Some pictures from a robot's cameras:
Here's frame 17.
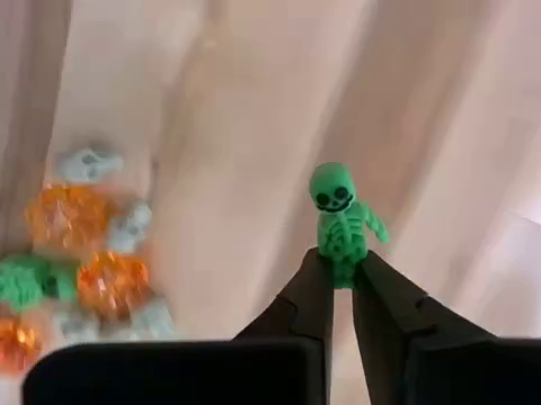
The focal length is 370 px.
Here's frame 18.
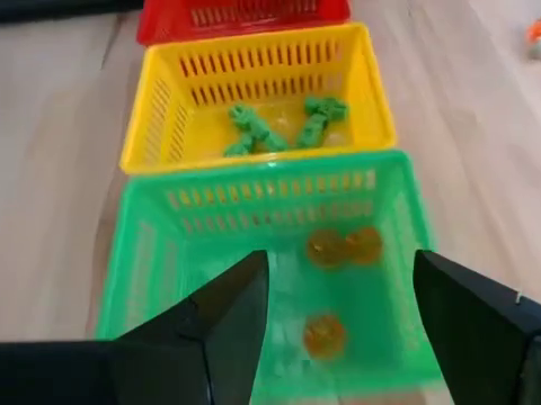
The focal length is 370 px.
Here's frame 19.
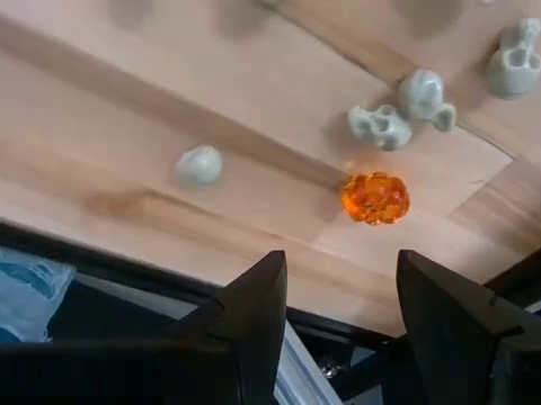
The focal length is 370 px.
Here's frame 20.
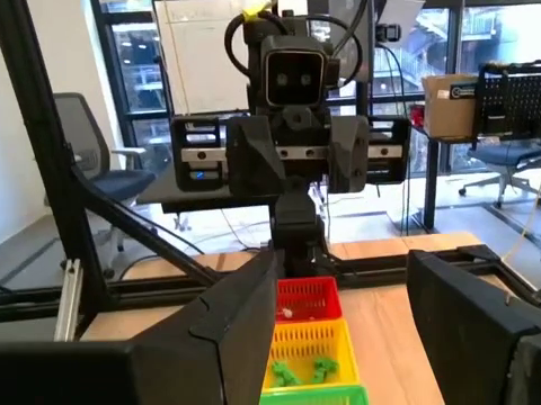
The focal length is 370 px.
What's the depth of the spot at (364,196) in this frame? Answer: 345.2 cm
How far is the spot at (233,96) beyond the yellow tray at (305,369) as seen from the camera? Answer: 258.1 cm
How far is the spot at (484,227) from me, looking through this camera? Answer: 266.0 cm
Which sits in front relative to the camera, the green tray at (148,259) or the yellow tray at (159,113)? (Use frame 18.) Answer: The green tray
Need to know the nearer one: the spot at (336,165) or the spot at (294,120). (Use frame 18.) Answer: The spot at (336,165)
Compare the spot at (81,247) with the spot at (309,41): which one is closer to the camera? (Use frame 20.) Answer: The spot at (309,41)
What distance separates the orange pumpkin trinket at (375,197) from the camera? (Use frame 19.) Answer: 11.9 cm
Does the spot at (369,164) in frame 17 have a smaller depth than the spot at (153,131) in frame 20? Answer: Yes
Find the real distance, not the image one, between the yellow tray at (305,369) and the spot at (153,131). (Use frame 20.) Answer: 344.3 cm
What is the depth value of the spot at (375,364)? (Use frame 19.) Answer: 21.2 cm
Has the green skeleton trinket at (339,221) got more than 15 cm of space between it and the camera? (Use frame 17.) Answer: No
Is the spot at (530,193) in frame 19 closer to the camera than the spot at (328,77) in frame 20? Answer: Yes
